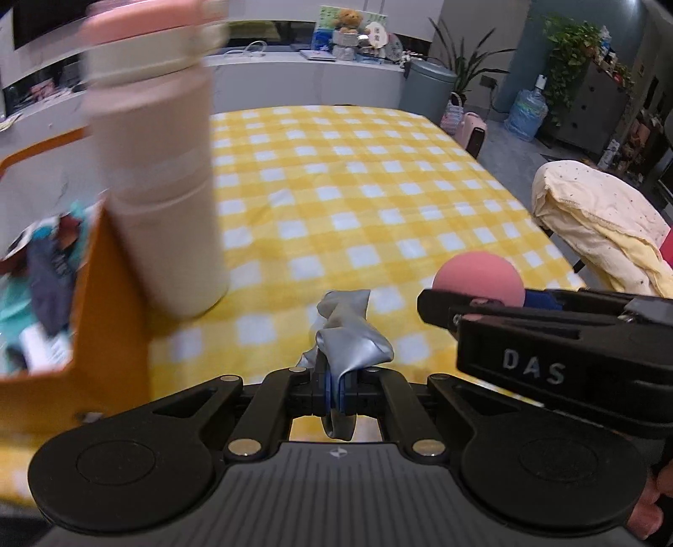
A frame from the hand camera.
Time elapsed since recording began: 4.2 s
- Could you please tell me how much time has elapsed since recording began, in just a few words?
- 4.2 s
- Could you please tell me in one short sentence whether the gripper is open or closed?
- The gripper is closed.
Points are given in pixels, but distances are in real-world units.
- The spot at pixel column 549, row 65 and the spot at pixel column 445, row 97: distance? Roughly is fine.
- 5 feet
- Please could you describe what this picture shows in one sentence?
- A black gripper pinches a shiny grey strip of material above a table with a yellow and white checked cloth, with an orange box of assorted items and a pale pink bottle to the left and plants and a water jug in the background.
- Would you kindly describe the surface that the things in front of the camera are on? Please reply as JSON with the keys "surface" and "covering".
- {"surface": "table", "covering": "yellow and white checked tablecloth"}
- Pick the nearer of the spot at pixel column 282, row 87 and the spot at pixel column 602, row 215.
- the spot at pixel column 602, row 215
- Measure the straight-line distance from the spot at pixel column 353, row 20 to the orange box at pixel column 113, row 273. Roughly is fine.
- 6 feet
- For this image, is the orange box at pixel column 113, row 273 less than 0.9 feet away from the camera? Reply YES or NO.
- YES
